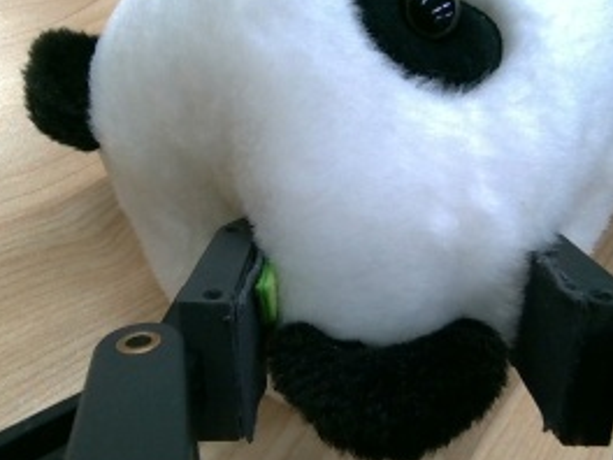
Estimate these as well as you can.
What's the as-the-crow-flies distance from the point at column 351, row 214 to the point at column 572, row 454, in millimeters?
Roughly 124 mm
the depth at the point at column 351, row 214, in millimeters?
Roughly 74 mm
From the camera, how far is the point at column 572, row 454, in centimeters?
Roughly 14.5 cm
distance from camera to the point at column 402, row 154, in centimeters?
Roughly 7.4 cm
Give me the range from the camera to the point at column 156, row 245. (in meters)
Roughly 0.121 m
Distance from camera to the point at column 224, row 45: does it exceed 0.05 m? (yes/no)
Yes
